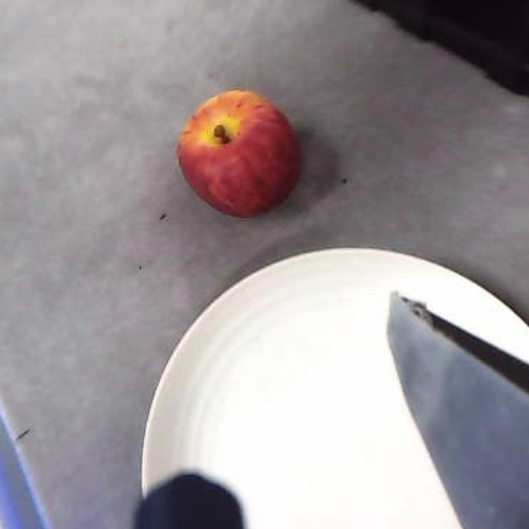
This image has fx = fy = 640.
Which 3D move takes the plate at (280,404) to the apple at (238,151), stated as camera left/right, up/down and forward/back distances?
left by 1.9 centimeters, up by 13.3 centimeters and forward by 2.2 centimeters
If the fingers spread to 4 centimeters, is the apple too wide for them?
yep
